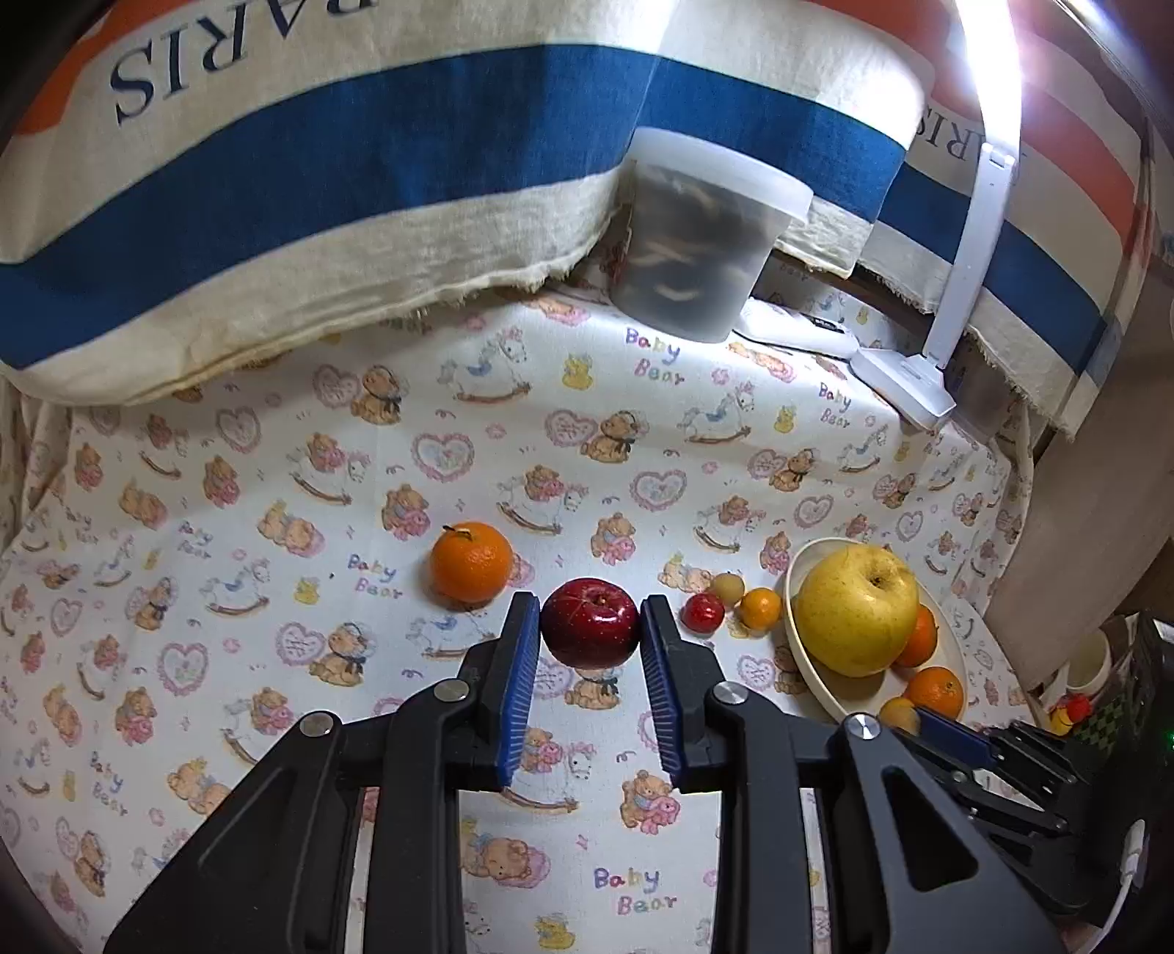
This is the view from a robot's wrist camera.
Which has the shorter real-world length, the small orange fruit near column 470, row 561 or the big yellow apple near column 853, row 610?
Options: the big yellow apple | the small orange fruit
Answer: the small orange fruit
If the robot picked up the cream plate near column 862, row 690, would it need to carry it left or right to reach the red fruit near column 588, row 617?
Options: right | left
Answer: left
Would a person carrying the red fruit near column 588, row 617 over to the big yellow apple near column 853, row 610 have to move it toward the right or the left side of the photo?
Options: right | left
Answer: right
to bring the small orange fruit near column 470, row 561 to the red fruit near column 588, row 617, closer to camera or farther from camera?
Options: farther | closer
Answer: closer
